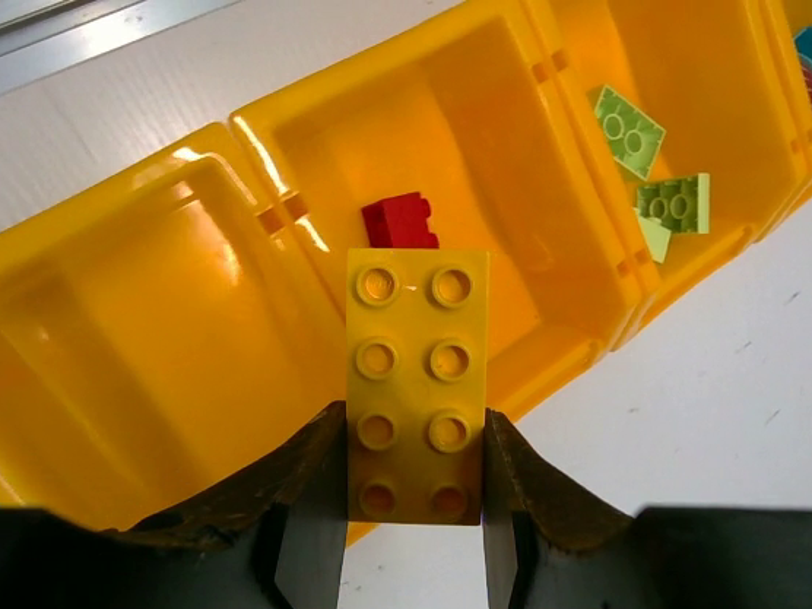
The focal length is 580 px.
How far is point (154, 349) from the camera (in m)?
0.252
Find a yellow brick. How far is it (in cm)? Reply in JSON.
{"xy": [415, 303], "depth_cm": 12.6}
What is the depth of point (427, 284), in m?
0.126
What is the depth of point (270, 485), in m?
0.091
